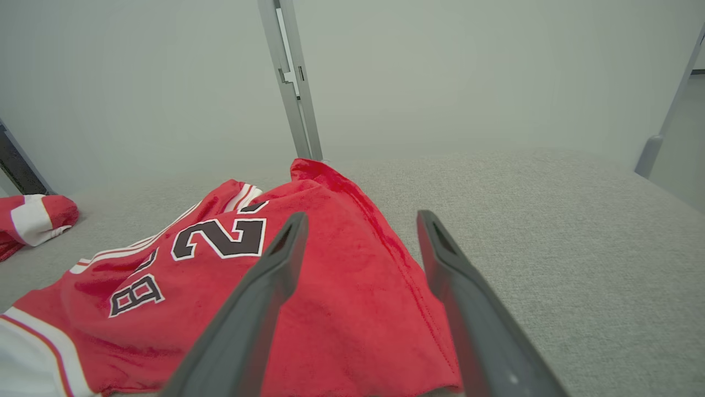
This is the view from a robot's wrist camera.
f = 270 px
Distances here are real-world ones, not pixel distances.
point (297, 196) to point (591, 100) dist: 82 cm.
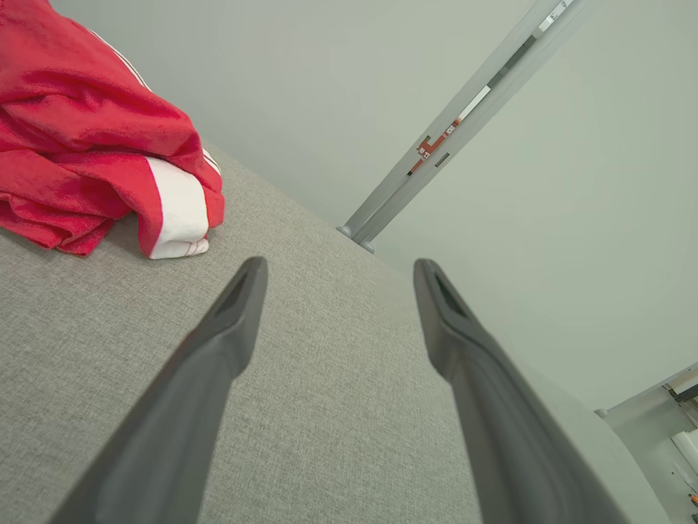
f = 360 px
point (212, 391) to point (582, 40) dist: 80 cm.
